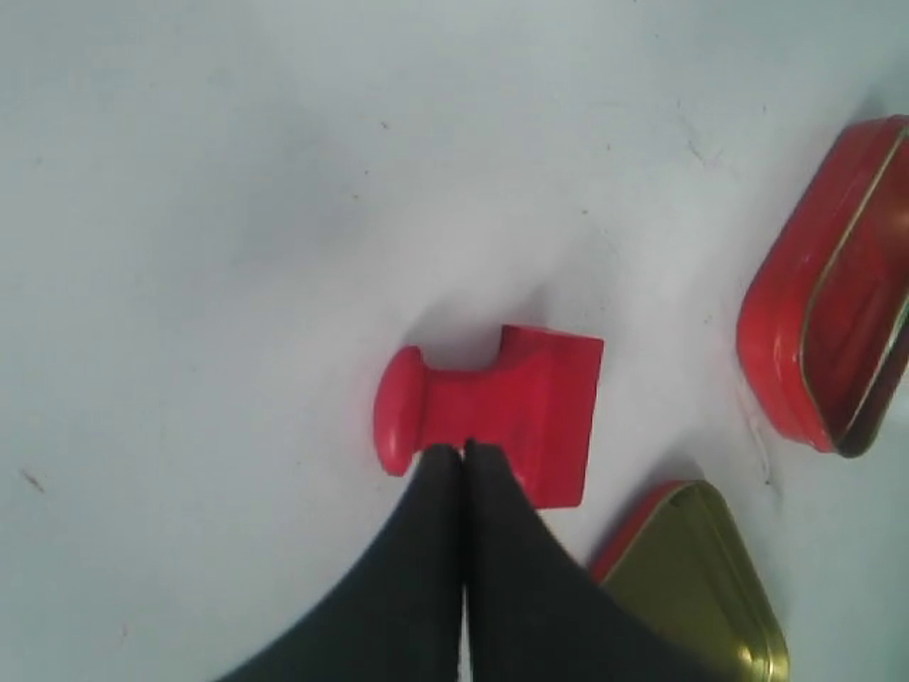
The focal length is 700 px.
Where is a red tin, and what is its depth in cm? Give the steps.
Pixel: (850, 262)
Edge pixels: (823, 162), (823, 451)
Span in pixels = 451 - 162 = 289 px
Real span ≈ 10.9 cm
Distance from the camera = focal length · real span / span in pixels = 700 · 10.9 / 289 = 26.4 cm
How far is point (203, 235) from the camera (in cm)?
13.4
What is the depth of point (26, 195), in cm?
11.7
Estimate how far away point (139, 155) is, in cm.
12.7
